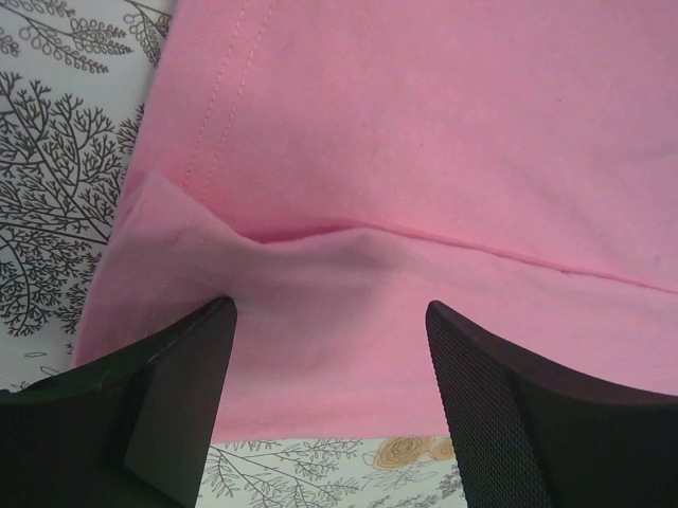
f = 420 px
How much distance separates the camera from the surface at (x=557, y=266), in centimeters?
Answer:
20.1 cm.
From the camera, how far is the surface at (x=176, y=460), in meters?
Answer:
0.095 m.
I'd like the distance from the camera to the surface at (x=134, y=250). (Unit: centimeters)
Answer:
12.0 cm.
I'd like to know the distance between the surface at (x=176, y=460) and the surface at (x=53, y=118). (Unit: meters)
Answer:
0.090 m.
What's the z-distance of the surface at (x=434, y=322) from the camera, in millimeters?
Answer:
132 mm.
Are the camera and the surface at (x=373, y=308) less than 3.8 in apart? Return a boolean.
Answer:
False
